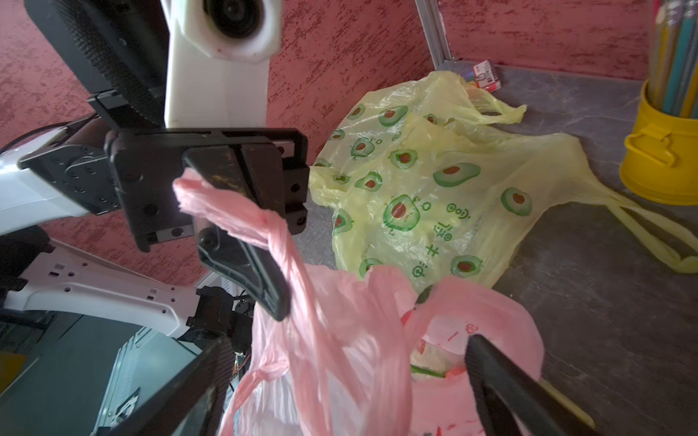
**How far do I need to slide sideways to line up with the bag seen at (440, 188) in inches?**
5.9 right

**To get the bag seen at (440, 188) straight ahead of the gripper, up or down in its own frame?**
down

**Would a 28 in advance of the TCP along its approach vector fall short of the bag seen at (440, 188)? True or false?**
False

